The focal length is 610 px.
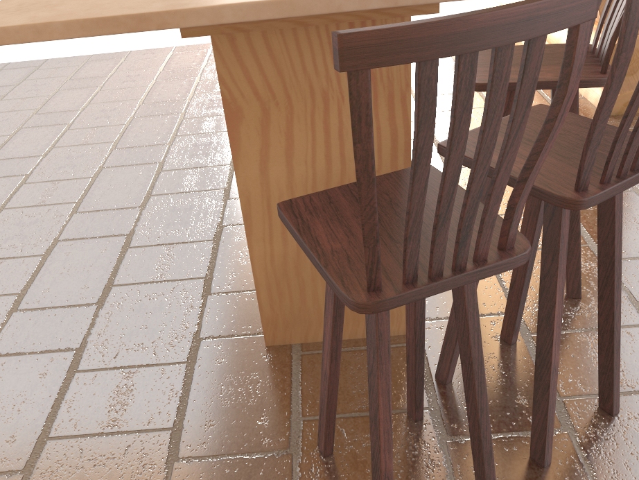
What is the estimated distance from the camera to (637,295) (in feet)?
7.58

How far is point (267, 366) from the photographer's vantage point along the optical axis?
7.08 feet

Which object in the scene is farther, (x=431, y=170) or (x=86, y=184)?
(x=86, y=184)

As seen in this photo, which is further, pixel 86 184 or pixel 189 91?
pixel 189 91

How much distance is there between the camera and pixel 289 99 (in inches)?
68.9

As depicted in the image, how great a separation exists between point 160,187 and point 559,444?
244cm

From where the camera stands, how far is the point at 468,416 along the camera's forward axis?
1451 millimetres

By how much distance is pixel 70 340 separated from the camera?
2.37m

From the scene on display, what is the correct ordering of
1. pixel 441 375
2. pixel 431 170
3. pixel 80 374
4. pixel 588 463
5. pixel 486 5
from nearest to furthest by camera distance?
pixel 431 170 → pixel 588 463 → pixel 441 375 → pixel 80 374 → pixel 486 5

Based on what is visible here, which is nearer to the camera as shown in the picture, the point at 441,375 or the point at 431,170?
the point at 431,170

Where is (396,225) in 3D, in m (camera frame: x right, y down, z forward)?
(0.16, -0.03, 1.25)

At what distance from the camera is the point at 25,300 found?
8.60 feet

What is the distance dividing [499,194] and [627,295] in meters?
1.57

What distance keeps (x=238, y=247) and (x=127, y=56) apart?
3.77 metres

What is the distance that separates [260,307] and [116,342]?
2.03 ft

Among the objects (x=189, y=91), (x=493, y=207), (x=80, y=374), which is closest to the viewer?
(x=493, y=207)

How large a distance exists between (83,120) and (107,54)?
5.91ft

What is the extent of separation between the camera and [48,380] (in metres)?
2.19

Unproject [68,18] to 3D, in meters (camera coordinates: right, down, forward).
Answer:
(-0.53, -0.47, 1.30)

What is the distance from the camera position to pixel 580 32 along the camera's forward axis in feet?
2.91

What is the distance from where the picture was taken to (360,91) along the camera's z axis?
804 mm

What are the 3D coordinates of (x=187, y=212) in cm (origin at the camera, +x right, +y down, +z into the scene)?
(-68, -14, 315)

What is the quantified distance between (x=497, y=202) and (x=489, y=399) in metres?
1.09
